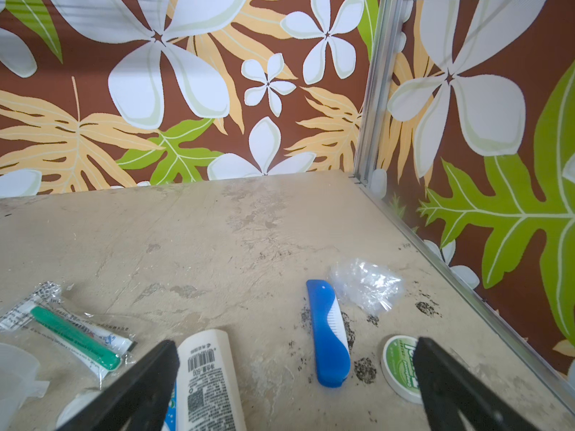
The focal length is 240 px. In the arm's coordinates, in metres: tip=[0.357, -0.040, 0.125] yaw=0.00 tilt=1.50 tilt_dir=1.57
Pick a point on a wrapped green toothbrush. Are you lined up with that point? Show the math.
Wrapped green toothbrush: pixel (73, 338)
Spot straight below the gripper: below the image
Gap right in the image ≈ -0.180 m
Gap up in the image ≈ 0.063 m
Image right, in the arm's axes = (cos(yaw), sin(yaw)) = (cos(0.00), sin(0.00)) = (1.000, 0.000)
Image up, in the arm's axes = (-sin(yaw), cos(yaw)) = (0.000, 1.000)
Move = gap right * image right + gap up * image up = -0.180 * (1.000, 0.000) + 0.063 * (0.000, 1.000) = (-0.180, 0.063) m
Goal = tip + move = (0.357, -0.040) + (-0.180, 0.063) = (0.177, 0.023) m
Length of the move = sqrt((-0.180)^2 + 0.063^2) = 0.191 m
Lined up (within 0.02 m)? 0.191 >= 0.02, so no
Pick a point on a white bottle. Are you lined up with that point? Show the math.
White bottle: pixel (208, 381)
Spot straight below the gripper: below the image
Gap right in the image ≈ -0.060 m
Gap up in the image ≈ 0.034 m
Image right, in the arm's axes = (cos(yaw), sin(yaw)) = (cos(0.00), sin(0.00)) = (1.000, 0.000)
Image up, in the arm's axes = (-sin(yaw), cos(yaw)) = (0.000, 1.000)
Move = gap right * image right + gap up * image up = -0.060 * (1.000, 0.000) + 0.034 * (0.000, 1.000) = (-0.060, 0.034) m
Goal = tip + move = (0.357, -0.040) + (-0.060, 0.034) = (0.297, -0.006) m
Length of the move = sqrt((-0.060)^2 + 0.034^2) = 0.069 m
Lined up (within 0.02 m)? 0.069 >= 0.02, so no
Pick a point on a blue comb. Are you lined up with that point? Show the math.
Blue comb: pixel (328, 336)
Spot straight below the gripper: below the image
Gap right in the image ≈ 0.031 m
Gap up in the image ≈ 0.078 m
Image right, in the arm's axes = (cos(yaw), sin(yaw)) = (cos(0.00), sin(0.00)) = (1.000, 0.000)
Image up, in the arm's axes = (-sin(yaw), cos(yaw)) = (0.000, 1.000)
Move = gap right * image right + gap up * image up = 0.031 * (1.000, 0.000) + 0.078 * (0.000, 1.000) = (0.031, 0.078) m
Goal = tip + move = (0.357, -0.040) + (0.031, 0.078) = (0.388, 0.038) m
Length of the move = sqrt(0.031^2 + 0.078^2) = 0.084 m
Lined up (within 0.02 m)? 0.084 >= 0.02, so no
